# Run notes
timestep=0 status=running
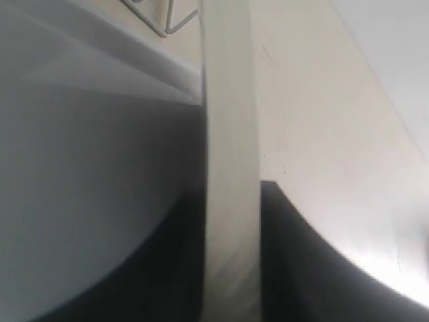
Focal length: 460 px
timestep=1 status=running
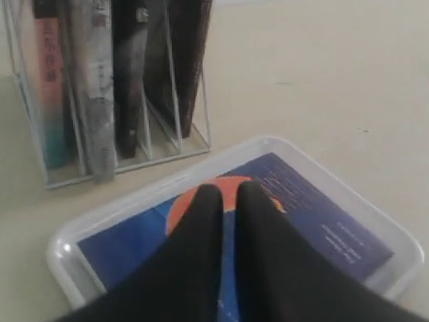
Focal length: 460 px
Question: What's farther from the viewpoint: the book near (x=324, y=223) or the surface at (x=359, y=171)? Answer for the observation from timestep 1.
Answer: The surface at (x=359, y=171)

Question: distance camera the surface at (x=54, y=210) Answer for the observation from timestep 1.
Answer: About 39.6 centimetres

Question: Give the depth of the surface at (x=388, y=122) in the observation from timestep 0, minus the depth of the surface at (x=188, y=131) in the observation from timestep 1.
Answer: 52.3 centimetres

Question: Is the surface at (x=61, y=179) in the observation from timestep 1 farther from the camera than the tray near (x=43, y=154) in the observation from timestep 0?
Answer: Yes

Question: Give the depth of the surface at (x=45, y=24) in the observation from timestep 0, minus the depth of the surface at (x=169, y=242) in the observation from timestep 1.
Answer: 12.5 centimetres

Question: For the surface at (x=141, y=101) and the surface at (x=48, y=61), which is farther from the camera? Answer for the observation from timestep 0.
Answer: The surface at (x=141, y=101)

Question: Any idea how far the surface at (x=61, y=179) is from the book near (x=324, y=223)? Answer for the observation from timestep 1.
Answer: About 23.6 centimetres

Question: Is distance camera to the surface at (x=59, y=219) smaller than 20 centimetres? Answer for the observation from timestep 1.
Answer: No

